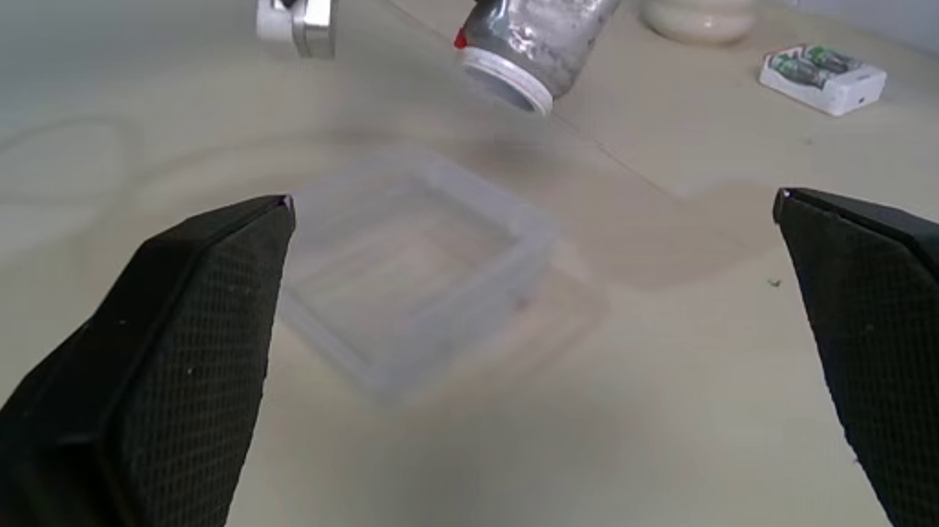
Need the small packet's length.
=> 3.6 inches.
Estimate depth: the small packet.
=> 21.6 inches.
